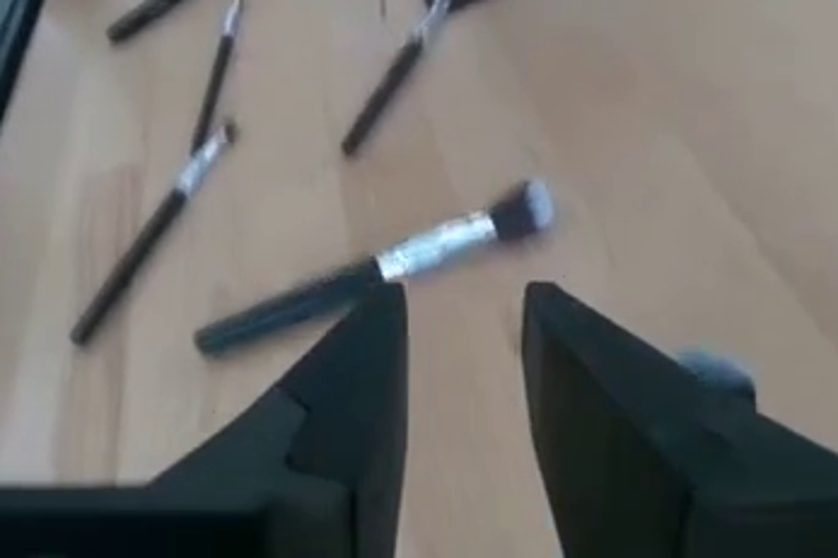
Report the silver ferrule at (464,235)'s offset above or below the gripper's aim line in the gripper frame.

down 7.2 cm

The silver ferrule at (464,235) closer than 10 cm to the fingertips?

no

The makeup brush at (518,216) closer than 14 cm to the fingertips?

no

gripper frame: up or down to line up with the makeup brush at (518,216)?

down

